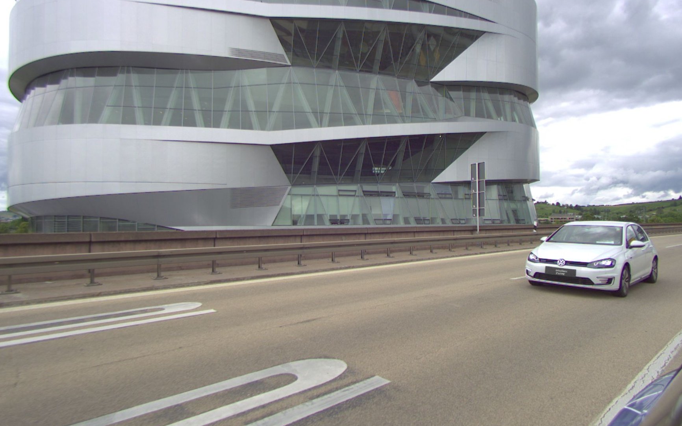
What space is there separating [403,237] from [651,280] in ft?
26.8

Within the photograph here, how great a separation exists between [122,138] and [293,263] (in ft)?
119

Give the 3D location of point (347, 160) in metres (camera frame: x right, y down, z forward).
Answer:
(0.84, -6.22, 48.57)

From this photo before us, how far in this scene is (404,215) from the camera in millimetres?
51774

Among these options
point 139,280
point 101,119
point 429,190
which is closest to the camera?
point 139,280

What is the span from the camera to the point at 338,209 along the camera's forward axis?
48.4 metres

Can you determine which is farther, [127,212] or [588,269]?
[127,212]

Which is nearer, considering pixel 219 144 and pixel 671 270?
pixel 671 270

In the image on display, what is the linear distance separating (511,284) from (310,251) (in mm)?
5234

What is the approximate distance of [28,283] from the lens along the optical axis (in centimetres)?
767

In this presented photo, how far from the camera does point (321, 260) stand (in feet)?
40.3

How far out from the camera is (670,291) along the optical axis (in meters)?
8.30

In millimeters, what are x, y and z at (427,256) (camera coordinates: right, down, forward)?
(3098, 1502, 14173)

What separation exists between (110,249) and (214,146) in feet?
115

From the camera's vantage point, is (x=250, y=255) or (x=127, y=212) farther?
(x=127, y=212)

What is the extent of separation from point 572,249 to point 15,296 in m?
10.5

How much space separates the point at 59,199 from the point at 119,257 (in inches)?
1577

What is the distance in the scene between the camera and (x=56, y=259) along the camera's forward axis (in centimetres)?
710

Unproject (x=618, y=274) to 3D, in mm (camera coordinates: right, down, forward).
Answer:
(5222, 1110, 7637)

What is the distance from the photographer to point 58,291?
6936 millimetres

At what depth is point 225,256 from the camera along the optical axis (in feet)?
31.1

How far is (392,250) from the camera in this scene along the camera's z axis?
15.6 m

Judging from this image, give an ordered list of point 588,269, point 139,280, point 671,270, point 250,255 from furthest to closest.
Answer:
1. point 671,270
2. point 250,255
3. point 139,280
4. point 588,269
